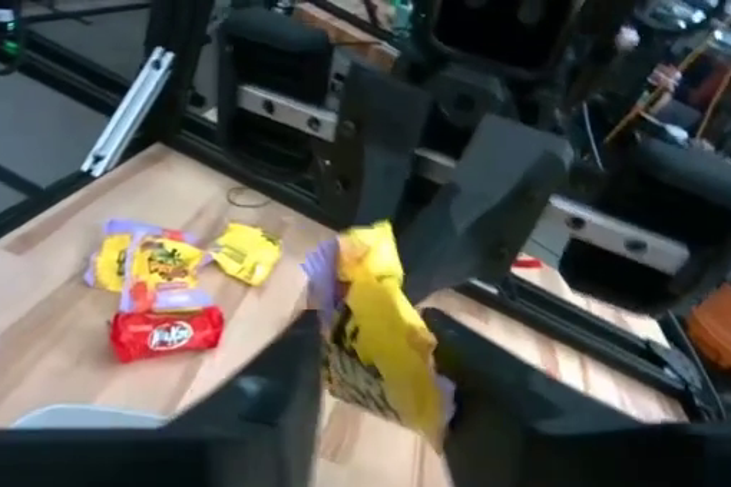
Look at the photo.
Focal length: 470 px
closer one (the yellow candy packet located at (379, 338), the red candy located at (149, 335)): the yellow candy packet
